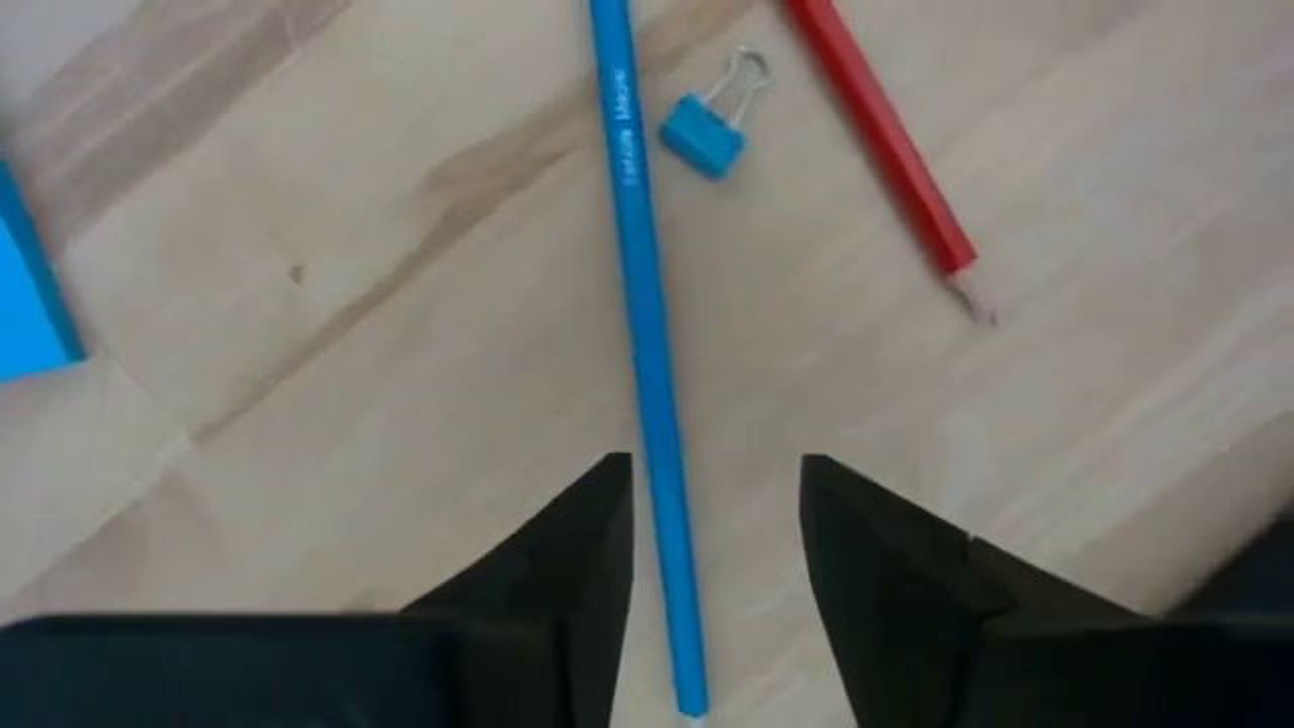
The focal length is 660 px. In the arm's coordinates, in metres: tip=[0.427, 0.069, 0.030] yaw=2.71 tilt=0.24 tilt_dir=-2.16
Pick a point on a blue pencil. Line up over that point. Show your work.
Blue pencil: pixel (643, 344)
Where the gripper would land: (693, 433)
Offset right in the image ≈ -0.010 m
Offset up in the image ≈ 0.020 m
Image right, in the arm's axes = (cos(yaw), sin(yaw)) = (cos(2.71), sin(2.71)) = (-0.908, 0.418)
Image up, in the arm's axes = (-sin(yaw), cos(yaw)) = (-0.418, -0.908)
Move = offset right × image right + offset up × image up = -0.010 × (-0.908, 0.418) + 0.020 × (-0.418, -0.908) = (0.001, -0.022) m
Goal = tip + move = (0.427, 0.069) + (0.001, -0.022) = (0.428, 0.047) m
Distance to move = √(0.001² + (-0.022)²) = 0.022 m
Lined up before moving (within 0.02 m)? 0.022 ≥ 0.02, so no
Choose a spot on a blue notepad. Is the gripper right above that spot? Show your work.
Blue notepad: pixel (25, 286)
Where the gripper would land: (693, 433)
Offset right in the image ≈ -0.131 m
Offset up in the image ≈ 0.031 m
Image right, in the arm's axes = (cos(yaw), sin(yaw)) = (cos(2.71), sin(2.71)) = (-0.908, 0.418)
Image up, in the arm's axes = (-sin(yaw), cos(yaw)) = (-0.418, -0.908)
Move = offset right × image right + offset up × image up = -0.131 × (-0.908, 0.418) + 0.031 × (-0.418, -0.908) = (0.106, -0.083) m
Goal = tip + move = (0.427, 0.069) + (0.106, -0.083) = (0.533, -0.014) m
Distance to move = √(0.106² + (-0.083)²) = 0.135 m
Lined up (within 0.02 m)? 0.135 ≥ 0.02, so no
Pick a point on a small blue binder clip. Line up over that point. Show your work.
Small blue binder clip: pixel (706, 126)
Where the gripper would land: (693, 433)
Offset right in the image ≈ 0.002 m
Offset up in the image ≈ 0.063 m
Image right, in the arm's axes = (cos(yaw), sin(yaw)) = (cos(2.71), sin(2.71)) = (-0.908, 0.418)
Image up, in the arm's axes = (-sin(yaw), cos(yaw)) = (-0.418, -0.908)
Move = offset right × image right + offset up × image up = 0.002 × (-0.908, 0.418) + 0.063 × (-0.418, -0.908) = (-0.028, -0.056) m
Goal = tip + move = (0.427, 0.069) + (-0.028, -0.056) = (0.399, 0.013) m
Distance to move = √((-0.028)² + (-0.056)²) = 0.063 m
Lined up before moving (within 0.02 m)? 0.063 ≥ 0.02, so no
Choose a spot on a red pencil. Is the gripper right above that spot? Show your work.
Red pencil: pixel (884, 150)
Where the gripper would land: (693, 433)
Offset right in the image ≈ 0.038 m
Offset up in the image ≈ 0.059 m
Image right, in the arm's axes = (cos(yaw), sin(yaw)) = (cos(2.71), sin(2.71)) = (-0.908, 0.418)
Image up, in the arm's axes = (-sin(yaw), cos(yaw)) = (-0.418, -0.908)
Move = offset right × image right + offset up × image up = 0.038 × (-0.908, 0.418) + 0.059 × (-0.418, -0.908) = (-0.059, -0.038) m
Goal = tip + move = (0.427, 0.069) + (-0.059, -0.038) = (0.368, 0.031) m
Distance to move = √((-0.059)² + (-0.038)²) = 0.070 m
Lined up (within 0.02 m)? 0.070 ≥ 0.02, so no
